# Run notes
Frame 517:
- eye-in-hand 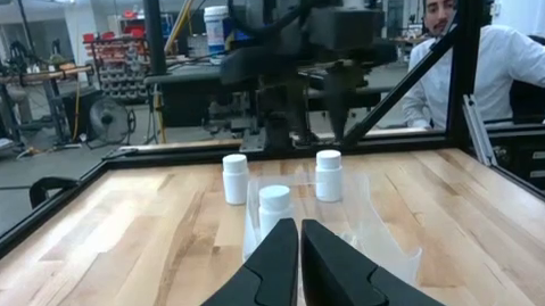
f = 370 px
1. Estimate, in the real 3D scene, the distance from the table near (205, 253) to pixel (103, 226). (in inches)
7.1 inches
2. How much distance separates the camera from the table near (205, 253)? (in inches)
17.6 inches
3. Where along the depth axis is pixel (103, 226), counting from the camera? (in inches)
20.7 inches
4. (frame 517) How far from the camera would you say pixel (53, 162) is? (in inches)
125.2 inches
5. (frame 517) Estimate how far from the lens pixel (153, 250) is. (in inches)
18.1 inches
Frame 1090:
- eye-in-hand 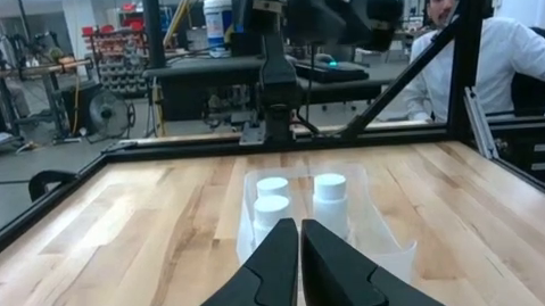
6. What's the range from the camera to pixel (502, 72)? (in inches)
38.1 inches
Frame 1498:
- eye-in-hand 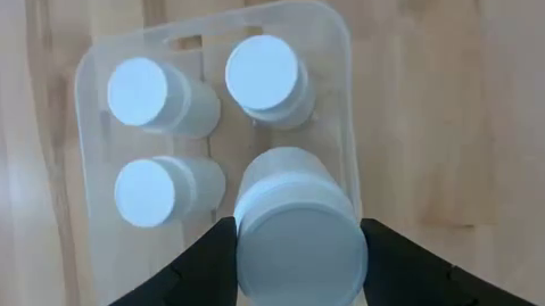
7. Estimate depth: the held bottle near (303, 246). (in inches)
3.6 inches
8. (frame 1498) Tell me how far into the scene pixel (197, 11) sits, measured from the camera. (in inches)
10.5 inches
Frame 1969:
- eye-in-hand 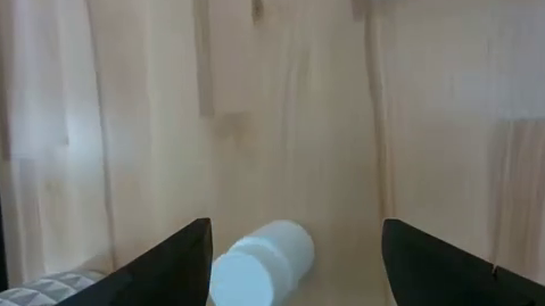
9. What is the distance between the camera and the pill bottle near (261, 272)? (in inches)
7.1 inches
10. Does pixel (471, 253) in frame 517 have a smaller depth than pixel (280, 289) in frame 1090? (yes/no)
no
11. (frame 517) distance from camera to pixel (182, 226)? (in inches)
20.3 inches
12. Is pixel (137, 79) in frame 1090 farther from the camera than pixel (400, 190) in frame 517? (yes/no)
yes
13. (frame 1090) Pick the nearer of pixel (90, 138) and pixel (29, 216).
pixel (29, 216)
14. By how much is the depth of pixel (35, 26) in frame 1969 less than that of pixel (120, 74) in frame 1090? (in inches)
134.5 inches
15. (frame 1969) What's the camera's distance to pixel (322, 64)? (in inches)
9.3 inches
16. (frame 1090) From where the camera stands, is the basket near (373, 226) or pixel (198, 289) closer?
pixel (198, 289)
